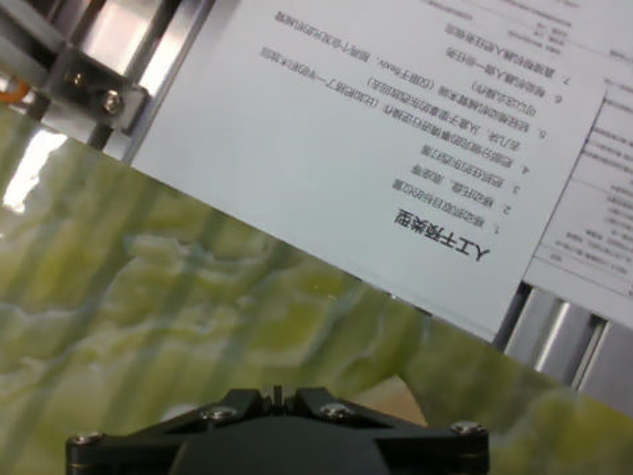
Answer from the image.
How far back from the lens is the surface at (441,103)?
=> 32 centimeters.
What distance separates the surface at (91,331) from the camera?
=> 31 centimeters.
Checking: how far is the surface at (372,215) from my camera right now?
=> 32 centimeters.
